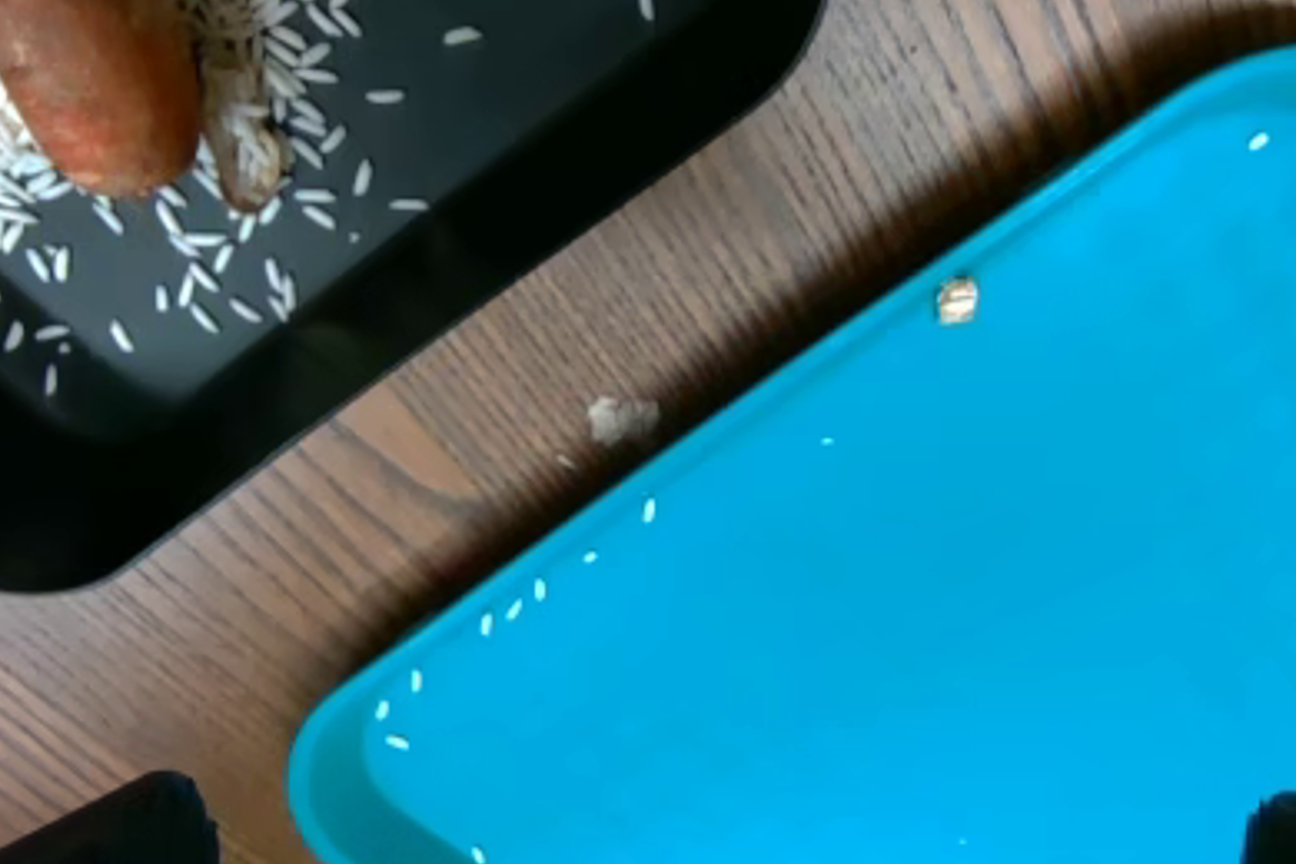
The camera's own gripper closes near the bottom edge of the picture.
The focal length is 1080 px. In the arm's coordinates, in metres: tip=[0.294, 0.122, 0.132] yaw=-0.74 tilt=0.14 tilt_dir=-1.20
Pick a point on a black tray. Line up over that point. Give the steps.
Black tray: at (21, 486)
Spot straight below the gripper: (643, 272)
Gap right in the picture ≈ -0.121 m
Gap up in the picture ≈ -0.032 m
Picture right, in the arm's axes = (cos(yaw), sin(yaw)) = (cos(-0.74), sin(-0.74)) = (0.738, -0.674)
Picture up, in the arm's axes = (-sin(yaw), cos(yaw)) = (0.674, 0.738)
Move = gap right * picture right + gap up * picture up = -0.121 * (0.738, -0.674) + (-0.032) * (0.674, 0.738) = (-0.111, 0.058) m
Target = tip + move = (0.294, 0.122) + (-0.111, 0.058) = (0.183, 0.180) m
Distance to move = sqrt((-0.111)^2 + 0.058^2) = 0.125 m
Lined up before moving (within 0.02 m)? 0.125 >= 0.02, so no
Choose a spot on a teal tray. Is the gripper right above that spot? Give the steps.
Teal tray: at (849, 729)
Spot straight below the gripper: (643, 272)
Gap right in the picture ≈ 0.050 m
Gap up in the picture ≈ -0.125 m
Picture right, in the arm's axes = (cos(yaw), sin(yaw)) = (cos(-0.74), sin(-0.74)) = (0.738, -0.674)
Picture up, in the arm's axes = (-sin(yaw), cos(yaw)) = (0.674, 0.738)
Move = gap right * picture right + gap up * picture up = 0.050 * (0.738, -0.674) + (-0.125) * (0.674, 0.738) = (-0.047, -0.126) m
Target = tip + move = (0.294, 0.122) + (-0.047, -0.126) = (0.247, -0.004) m
Distance to move = sqrt((-0.047)^2 + (-0.126)^2) = 0.134 m
Lined up (within 0.02 m)? 0.134 >= 0.02, so no
